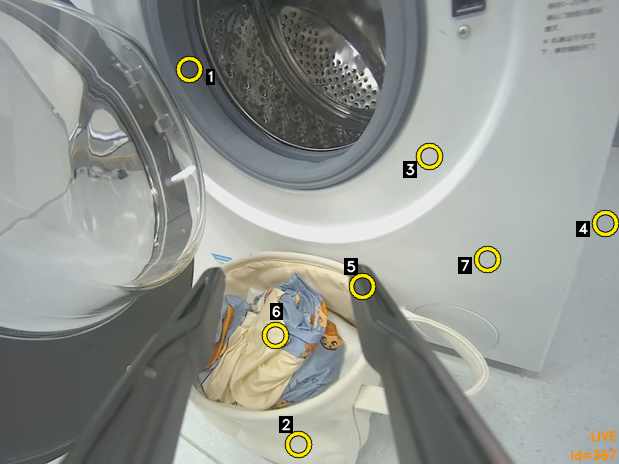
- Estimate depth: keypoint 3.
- 0.324 m.
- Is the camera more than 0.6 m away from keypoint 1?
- Nope.
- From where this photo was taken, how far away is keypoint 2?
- 0.360 m.
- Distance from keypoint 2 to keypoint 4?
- 0.691 m.
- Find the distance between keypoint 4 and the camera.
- 0.631 m.
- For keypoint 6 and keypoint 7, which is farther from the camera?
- Keypoint 6.
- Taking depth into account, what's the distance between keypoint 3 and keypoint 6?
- 0.288 m.
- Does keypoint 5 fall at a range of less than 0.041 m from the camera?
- Nope.
